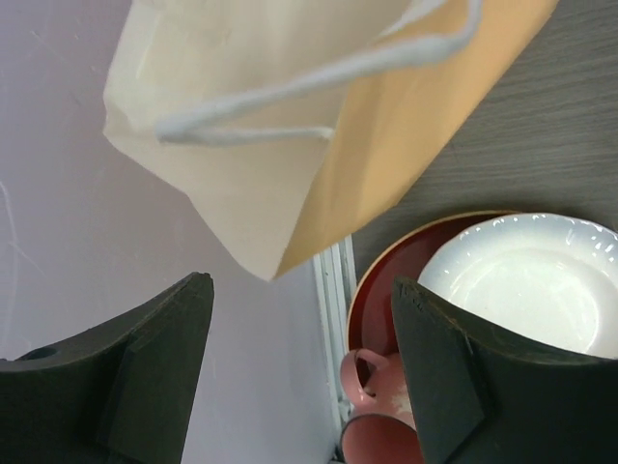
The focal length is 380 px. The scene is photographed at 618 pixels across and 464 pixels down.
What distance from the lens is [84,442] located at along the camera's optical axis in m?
0.07

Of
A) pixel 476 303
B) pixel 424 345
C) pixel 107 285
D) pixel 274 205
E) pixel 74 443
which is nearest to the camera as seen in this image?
pixel 74 443

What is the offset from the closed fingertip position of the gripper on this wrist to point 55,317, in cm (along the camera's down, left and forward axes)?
(2.8, 13.8, 5.9)

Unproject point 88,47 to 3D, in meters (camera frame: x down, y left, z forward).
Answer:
(-0.113, 0.135, 0.229)

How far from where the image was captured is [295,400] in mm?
456

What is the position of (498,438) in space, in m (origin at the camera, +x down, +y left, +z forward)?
(0.038, -0.035, 0.070)

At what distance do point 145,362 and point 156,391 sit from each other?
0.47 inches

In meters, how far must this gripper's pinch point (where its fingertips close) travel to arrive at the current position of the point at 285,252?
0.02

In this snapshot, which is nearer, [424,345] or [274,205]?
[424,345]

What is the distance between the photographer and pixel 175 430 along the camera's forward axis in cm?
10.7

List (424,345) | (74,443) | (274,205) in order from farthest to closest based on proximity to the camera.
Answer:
(274,205) → (424,345) → (74,443)

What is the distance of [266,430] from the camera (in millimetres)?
396

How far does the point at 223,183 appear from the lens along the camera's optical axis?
0.16 metres

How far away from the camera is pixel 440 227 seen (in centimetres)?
37.1

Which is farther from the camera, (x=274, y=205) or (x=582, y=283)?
(x=582, y=283)

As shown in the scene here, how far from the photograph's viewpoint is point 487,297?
36.5 cm

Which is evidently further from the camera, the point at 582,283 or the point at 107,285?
the point at 582,283

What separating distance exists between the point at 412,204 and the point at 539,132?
130 mm

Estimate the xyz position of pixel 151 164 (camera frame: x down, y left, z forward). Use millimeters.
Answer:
(-31, 72, 172)

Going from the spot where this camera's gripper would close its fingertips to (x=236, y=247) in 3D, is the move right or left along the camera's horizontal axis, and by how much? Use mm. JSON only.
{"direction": "left", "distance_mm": 28}

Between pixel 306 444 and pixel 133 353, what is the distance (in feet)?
1.54

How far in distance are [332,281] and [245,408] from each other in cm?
17.6

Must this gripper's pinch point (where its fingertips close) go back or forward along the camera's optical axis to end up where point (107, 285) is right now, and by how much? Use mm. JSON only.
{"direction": "forward", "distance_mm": 87}

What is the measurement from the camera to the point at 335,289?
46.9 centimetres

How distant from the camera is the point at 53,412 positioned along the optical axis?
5.6cm

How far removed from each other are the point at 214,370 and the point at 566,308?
318mm

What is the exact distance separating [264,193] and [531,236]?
266mm
